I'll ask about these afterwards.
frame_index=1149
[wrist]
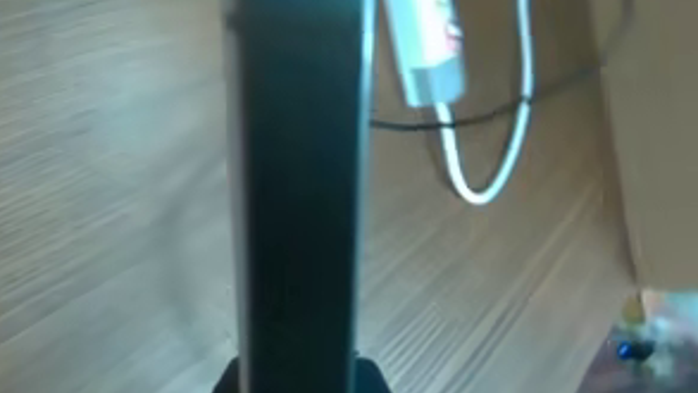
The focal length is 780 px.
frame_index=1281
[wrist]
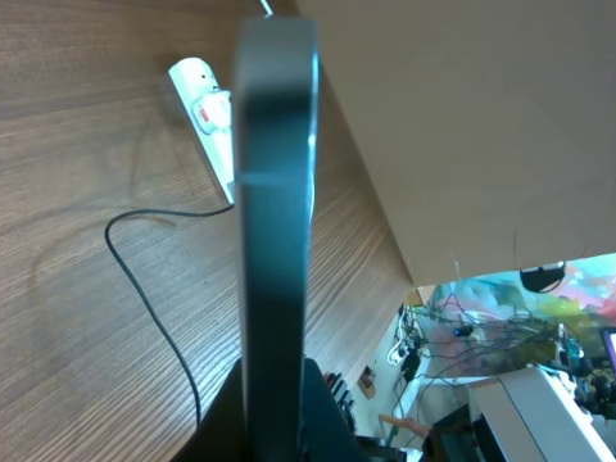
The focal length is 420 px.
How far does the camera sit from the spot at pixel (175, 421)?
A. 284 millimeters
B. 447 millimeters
B

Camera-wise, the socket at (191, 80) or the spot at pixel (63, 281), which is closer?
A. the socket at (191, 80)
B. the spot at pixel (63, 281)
B

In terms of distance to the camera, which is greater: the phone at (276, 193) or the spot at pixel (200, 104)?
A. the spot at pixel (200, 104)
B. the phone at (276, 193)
A

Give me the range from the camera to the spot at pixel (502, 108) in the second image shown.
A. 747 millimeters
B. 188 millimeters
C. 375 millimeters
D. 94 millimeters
A

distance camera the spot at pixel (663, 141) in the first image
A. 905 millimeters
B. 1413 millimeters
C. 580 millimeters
A

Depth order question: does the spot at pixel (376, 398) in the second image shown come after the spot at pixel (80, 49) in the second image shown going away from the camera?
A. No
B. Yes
B

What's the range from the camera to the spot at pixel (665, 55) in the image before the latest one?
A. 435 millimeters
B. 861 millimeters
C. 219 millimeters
B

